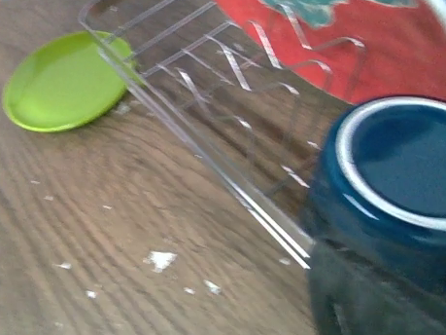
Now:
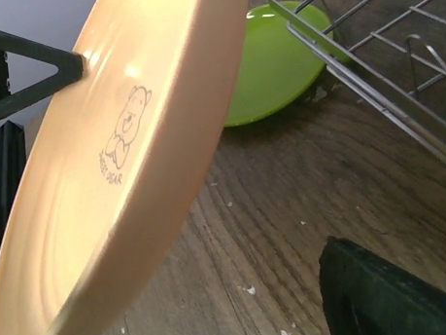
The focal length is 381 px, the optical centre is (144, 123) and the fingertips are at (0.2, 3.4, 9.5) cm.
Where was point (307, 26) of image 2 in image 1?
[113, 54]
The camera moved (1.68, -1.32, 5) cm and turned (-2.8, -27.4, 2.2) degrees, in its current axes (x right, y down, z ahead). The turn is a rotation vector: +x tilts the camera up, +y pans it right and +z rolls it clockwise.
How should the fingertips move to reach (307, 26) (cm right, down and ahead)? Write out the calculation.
Same point in image 1: (113, 54)
Lens distortion: small
Corrected for the turn = (113, 54) rotated by (2.8, 27.4, -2.2) degrees = (301, 26)
Parallax in x = 301 − 307 = -6 px, too small to triangulate
Estimated depth ≈ 20.3 cm
Right of the camera = (x − centre x) × depth ÷ focal length = (307 − 144) × 20.3 ÷ 381 = 8.7 cm
Down from the camera = (y − centre y) × depth ÷ focal length = (26 − 123) × 20.3 ÷ 381 = -5.2 cm
From the fingertips = (right, down, depth) − fingertips = (8.7, -5.2, 20.3) − (0.2, 3.4, 9.5) = (8.5, -8.6, 10.8) cm
Is that point where the fingertips would close? no
